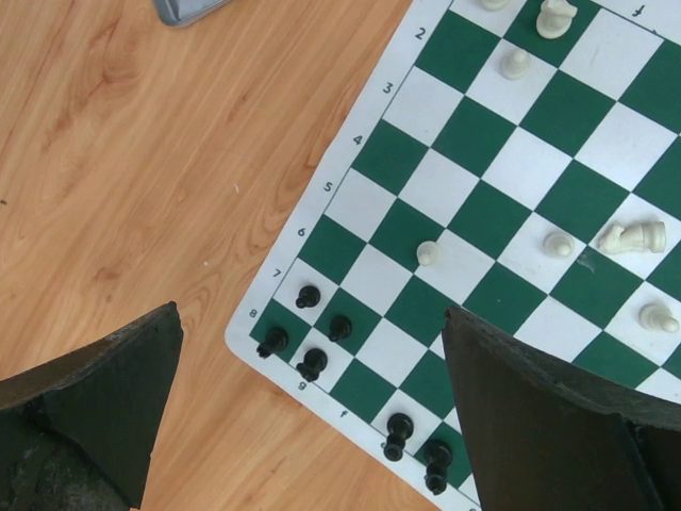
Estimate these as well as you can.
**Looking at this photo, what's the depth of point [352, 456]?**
343 mm

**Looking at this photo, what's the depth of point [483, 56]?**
282 mm

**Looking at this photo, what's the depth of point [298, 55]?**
311 mm

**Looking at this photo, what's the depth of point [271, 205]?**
332 mm

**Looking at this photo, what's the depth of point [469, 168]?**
293 mm

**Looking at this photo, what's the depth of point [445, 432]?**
321 mm

